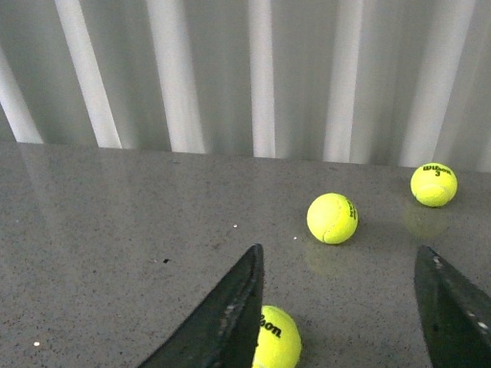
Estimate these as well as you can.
The lateral offset of the tennis ball located at column 279, row 346 from the gripper fingertips is 26 millimeters to the left.
Projected onto the approach axis, the distance from the fingertips to the tennis ball located at column 279, row 346 comes to 131 millimeters.
In the wrist view, the vertical jog that puts the tool tip in line with the tennis ball located at column 279, row 346 is 213 millimeters down.
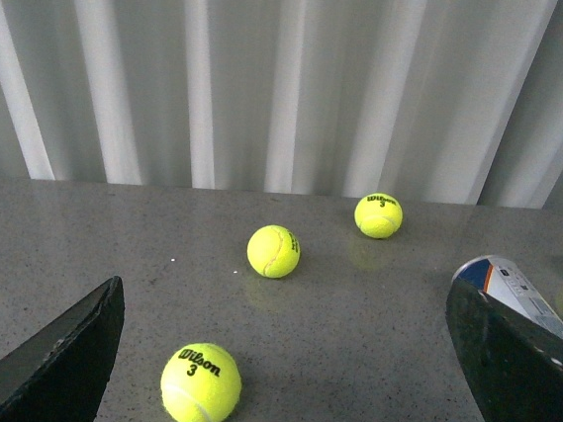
The lateral offset of the can from the gripper fingertips is 221 millimeters to the right.
Projected onto the approach axis, the distance from the fingertips to the can comes to 204 millimeters.
In the wrist view, the vertical jog that puts the tool tip in line with the tennis ball located at column 201, row 382 is 207 millimeters down.
